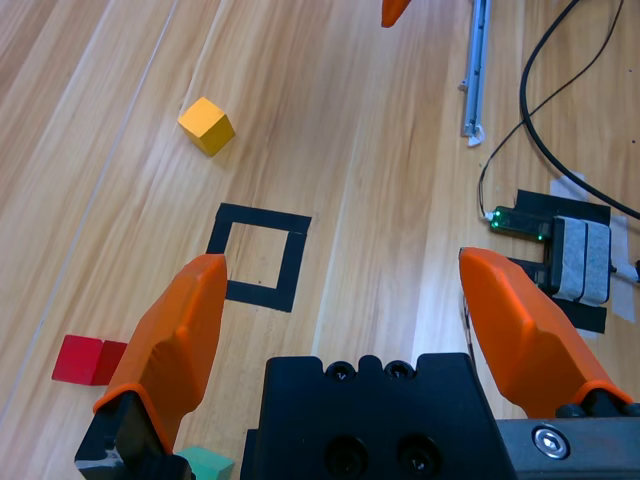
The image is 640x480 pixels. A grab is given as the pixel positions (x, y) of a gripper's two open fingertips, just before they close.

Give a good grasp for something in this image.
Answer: [[182, 155], [242, 115]]

